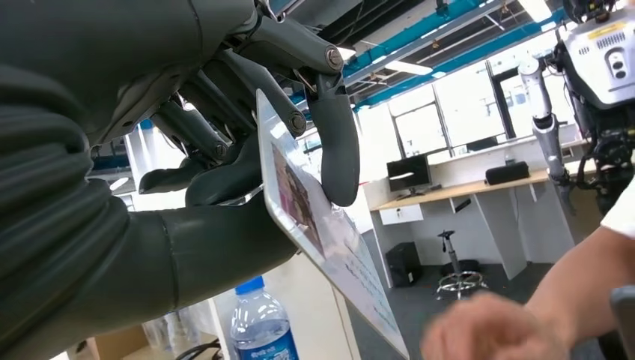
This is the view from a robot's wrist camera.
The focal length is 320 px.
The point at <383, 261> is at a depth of 297.8 cm.
